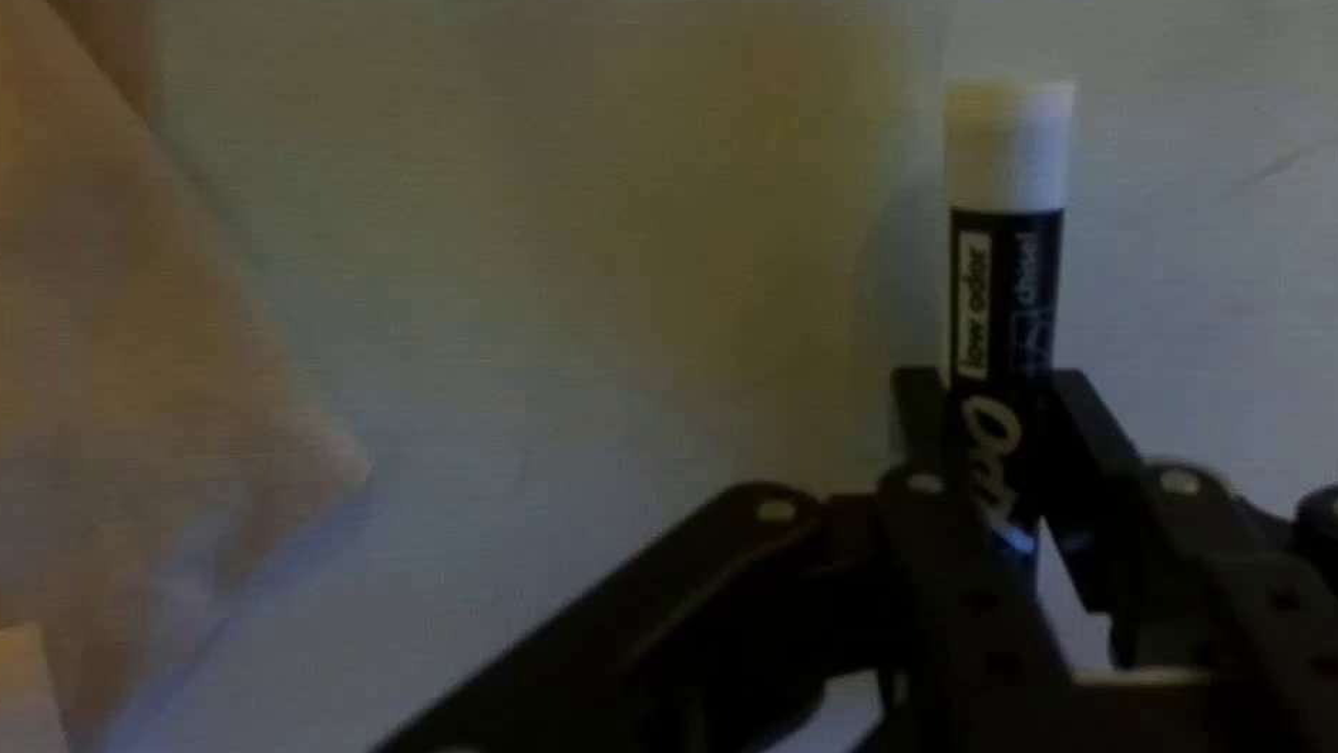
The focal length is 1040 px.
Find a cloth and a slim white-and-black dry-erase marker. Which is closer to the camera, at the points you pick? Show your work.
Cloth: pixel (118, 456), depth ≈ 17.7 cm
Slim white-and-black dry-erase marker: pixel (1004, 114), depth ≈ 14.4 cm
Compare the depths: 14.4 < 17.7
Closer: slim white-and-black dry-erase marker
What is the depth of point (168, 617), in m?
0.185
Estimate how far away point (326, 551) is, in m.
0.191
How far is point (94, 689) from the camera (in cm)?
18.8
